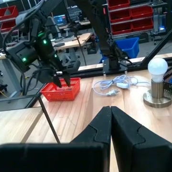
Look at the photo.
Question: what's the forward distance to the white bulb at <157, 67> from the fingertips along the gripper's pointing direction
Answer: 368 mm.

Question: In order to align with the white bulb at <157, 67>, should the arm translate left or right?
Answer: Right.

